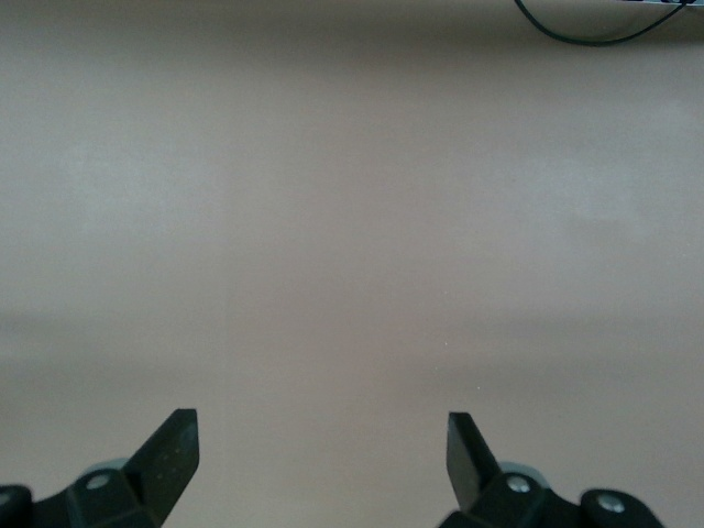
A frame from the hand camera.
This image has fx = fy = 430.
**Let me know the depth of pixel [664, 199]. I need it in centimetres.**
57.9 cm

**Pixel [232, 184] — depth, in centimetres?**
55.7 cm

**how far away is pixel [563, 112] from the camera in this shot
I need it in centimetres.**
56.3 cm

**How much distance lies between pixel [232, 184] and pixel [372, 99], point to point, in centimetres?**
21.3 cm

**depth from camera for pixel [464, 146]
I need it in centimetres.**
56.3 cm

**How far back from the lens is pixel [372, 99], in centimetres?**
55.3 cm

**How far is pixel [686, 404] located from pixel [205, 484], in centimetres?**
69.8 cm

